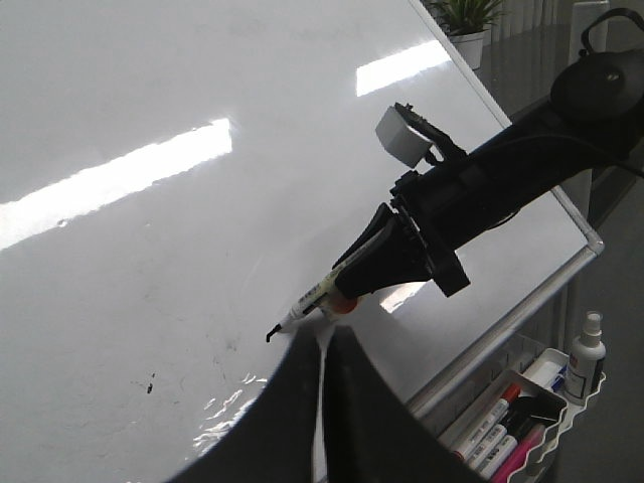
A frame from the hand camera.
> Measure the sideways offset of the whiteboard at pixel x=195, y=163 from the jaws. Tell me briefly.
Should be 107mm left.
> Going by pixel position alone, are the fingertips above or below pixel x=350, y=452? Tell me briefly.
In the photo, the fingertips are above pixel x=350, y=452.
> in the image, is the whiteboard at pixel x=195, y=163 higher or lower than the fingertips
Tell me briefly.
In the image, the whiteboard at pixel x=195, y=163 appears higher than the fingertips.
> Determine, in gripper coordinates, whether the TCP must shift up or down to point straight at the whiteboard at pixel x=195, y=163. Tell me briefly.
It's down in the gripper's frame.
